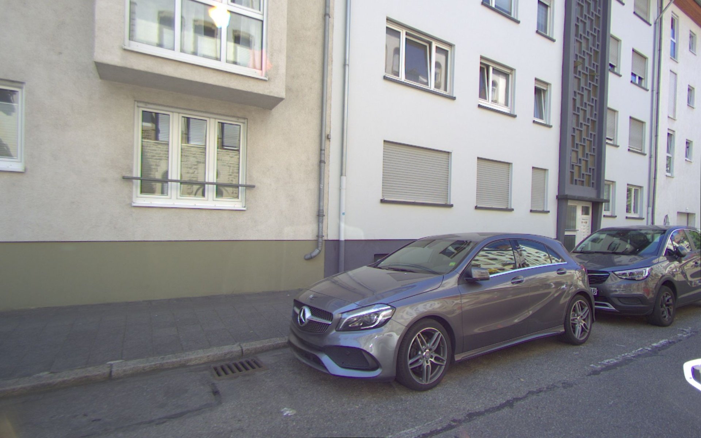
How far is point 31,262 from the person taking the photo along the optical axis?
17.8 ft

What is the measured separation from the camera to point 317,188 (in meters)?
7.52

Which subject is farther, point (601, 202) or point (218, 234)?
point (601, 202)

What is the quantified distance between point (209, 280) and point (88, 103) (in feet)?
11.0

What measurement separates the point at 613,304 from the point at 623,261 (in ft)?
2.31

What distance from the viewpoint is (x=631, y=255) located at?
236 inches

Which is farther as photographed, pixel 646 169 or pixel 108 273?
pixel 646 169

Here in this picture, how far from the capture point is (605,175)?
14.6m

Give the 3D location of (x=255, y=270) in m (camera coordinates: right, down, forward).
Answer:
(-1.92, 0.92, 7.04)

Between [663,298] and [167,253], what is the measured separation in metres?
8.25

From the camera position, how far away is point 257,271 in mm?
7013

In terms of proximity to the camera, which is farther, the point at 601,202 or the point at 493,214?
the point at 601,202

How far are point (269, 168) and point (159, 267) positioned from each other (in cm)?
262

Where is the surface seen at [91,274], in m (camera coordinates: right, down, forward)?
(-4.17, 0.81, 5.73)

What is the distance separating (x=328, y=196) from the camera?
306 inches

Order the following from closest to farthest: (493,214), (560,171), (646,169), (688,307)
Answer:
(688,307) < (493,214) < (560,171) < (646,169)

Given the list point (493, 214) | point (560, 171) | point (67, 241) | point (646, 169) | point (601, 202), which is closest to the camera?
point (67, 241)

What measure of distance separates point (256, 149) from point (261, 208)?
1117 mm

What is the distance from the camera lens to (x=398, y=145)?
8887 millimetres

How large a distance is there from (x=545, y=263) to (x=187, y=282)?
5.73 meters

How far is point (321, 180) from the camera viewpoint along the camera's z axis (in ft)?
25.3

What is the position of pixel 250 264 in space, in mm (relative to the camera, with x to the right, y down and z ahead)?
(-1994, 796, 6957)

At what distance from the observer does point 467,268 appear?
3.71 metres
